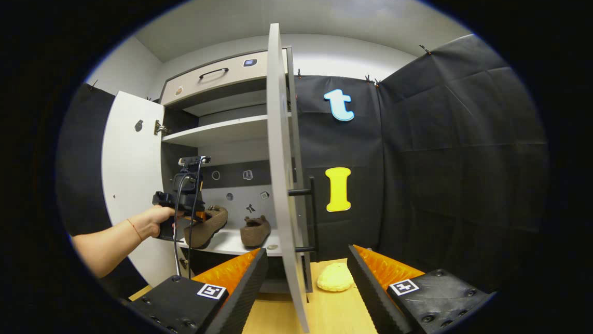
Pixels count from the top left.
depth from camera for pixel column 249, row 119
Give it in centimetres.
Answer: 46.4 centimetres
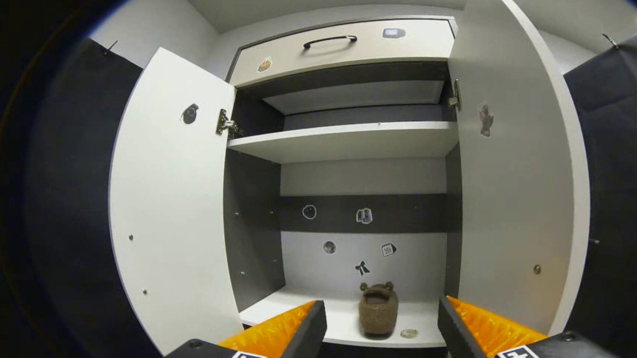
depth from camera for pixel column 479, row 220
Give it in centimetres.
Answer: 24.7 centimetres
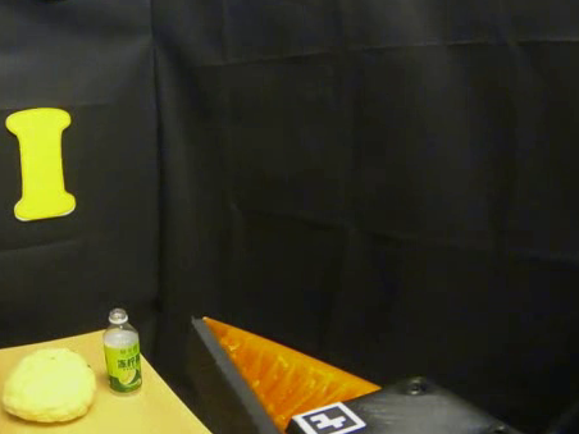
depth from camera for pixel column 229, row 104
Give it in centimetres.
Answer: 96.0 centimetres
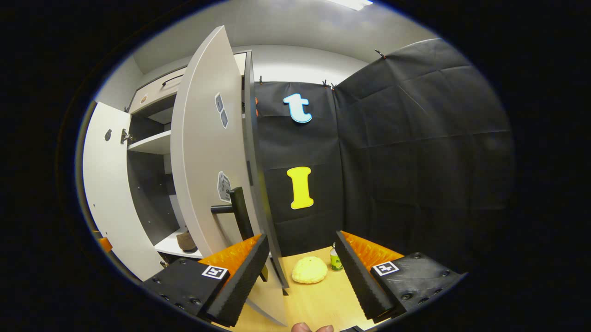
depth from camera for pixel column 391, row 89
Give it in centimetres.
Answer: 60.0 centimetres
